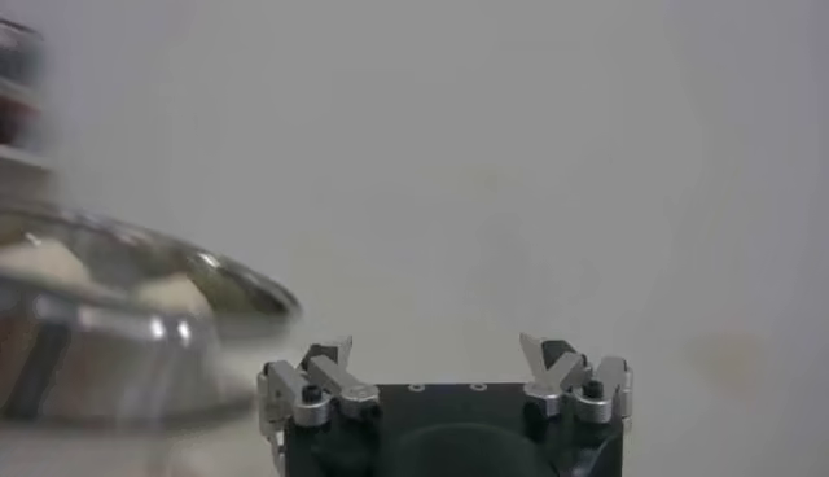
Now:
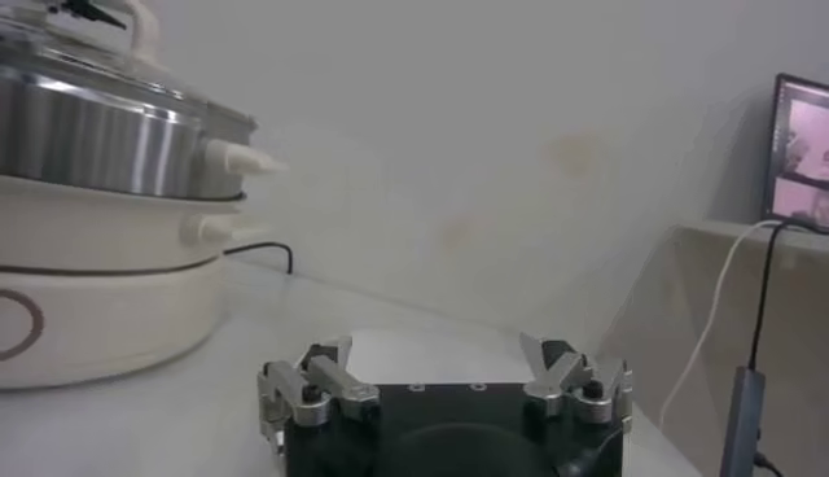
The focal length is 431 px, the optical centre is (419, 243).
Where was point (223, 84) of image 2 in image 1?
[324, 237]
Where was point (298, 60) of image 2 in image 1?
[400, 219]
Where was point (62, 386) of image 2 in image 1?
out of view
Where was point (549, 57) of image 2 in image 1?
[705, 237]
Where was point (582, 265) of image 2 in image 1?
out of view
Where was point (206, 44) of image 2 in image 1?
[317, 198]
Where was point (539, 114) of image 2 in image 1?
[690, 308]
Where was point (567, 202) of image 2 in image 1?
[736, 439]
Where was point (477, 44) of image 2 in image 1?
[606, 216]
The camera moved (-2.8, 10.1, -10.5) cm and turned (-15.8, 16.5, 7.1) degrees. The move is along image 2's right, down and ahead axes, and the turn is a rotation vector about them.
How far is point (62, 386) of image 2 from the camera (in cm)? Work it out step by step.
In image 1: out of view, so can't triangulate
Depth by eye ≈ 31.0 cm
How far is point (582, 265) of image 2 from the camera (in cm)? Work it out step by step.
In image 1: out of view, so can't triangulate
Depth by eye ≈ 72.3 cm
